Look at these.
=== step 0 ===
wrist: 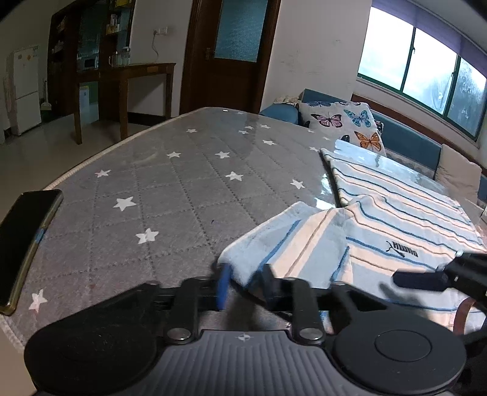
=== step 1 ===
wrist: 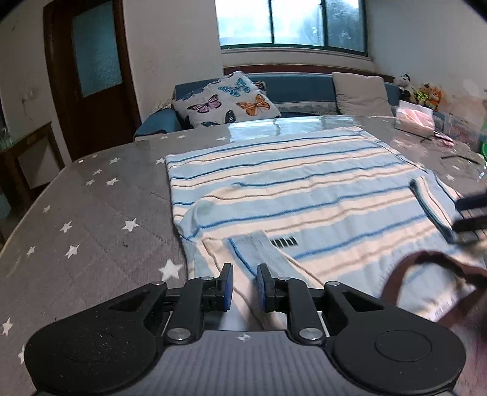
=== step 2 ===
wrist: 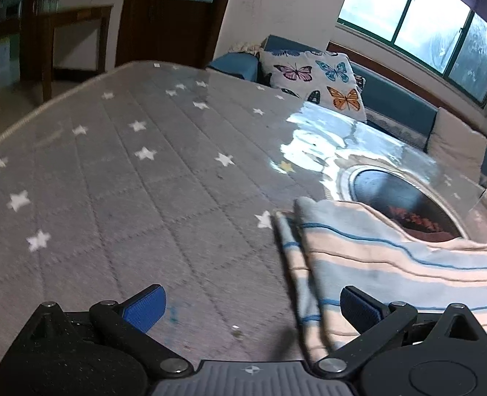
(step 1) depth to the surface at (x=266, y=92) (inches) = 64
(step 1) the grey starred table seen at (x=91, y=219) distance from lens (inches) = 10
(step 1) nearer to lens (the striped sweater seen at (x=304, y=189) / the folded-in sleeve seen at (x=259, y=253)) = folded-in sleeve
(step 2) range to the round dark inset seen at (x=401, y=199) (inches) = 14
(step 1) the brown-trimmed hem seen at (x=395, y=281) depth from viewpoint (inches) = 6
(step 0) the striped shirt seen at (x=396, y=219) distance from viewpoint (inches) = 11
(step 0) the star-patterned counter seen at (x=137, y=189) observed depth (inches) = 10
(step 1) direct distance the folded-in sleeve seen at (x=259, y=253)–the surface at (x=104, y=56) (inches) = 96
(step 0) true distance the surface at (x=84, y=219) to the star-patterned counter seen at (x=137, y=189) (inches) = 3
